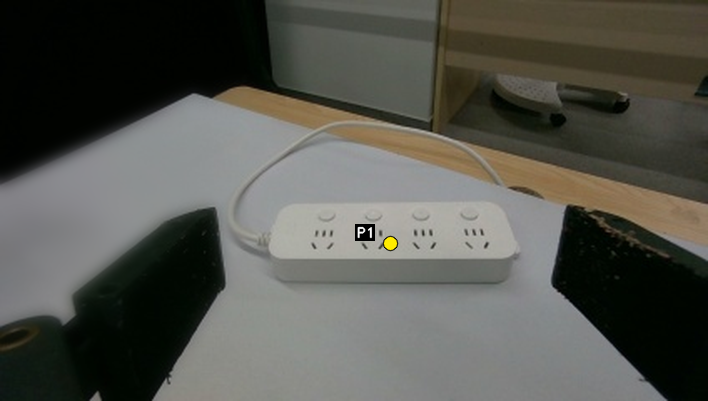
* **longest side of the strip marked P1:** 0.203 metres
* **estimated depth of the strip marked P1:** 0.294 metres
